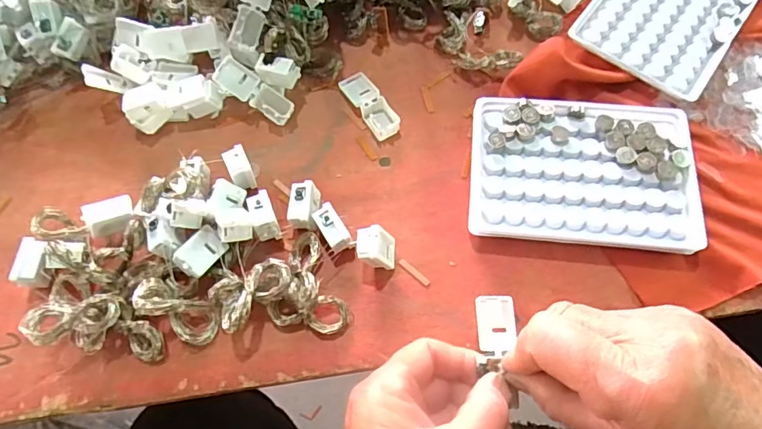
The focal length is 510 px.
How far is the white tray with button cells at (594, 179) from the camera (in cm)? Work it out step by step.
Edge pixels: (470, 166), (698, 182)
True size ≈ 14.1 cm
Size in the image = √((698 - 470)² + (182 - 166)²) = 229 px
Depth = focal length × true size / size in the image = 510 × 14.1 / 229 = 31.4 cm
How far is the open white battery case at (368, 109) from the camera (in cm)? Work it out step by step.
Edge pixels: (350, 76), (393, 136)
True size ≈ 5.1 cm
Size in the image = √((393 - 350)² + (136 - 76)²) = 74 px
Depth = focal length × true size / size in the image = 510 × 5.1 / 74 = 35.1 cm
